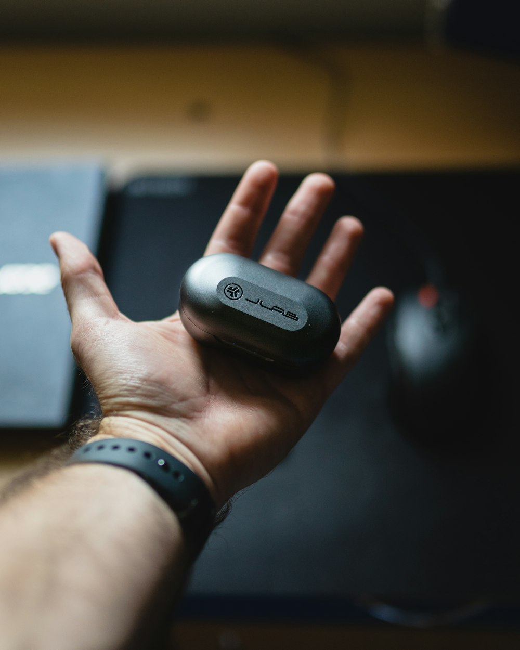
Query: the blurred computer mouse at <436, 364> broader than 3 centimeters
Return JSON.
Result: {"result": true}
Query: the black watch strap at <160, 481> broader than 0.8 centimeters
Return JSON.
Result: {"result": true}
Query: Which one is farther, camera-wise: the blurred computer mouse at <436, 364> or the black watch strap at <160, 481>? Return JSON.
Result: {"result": "blurred computer mouse"}
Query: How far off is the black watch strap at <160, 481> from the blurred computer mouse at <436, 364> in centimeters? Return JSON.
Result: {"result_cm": 19.8}
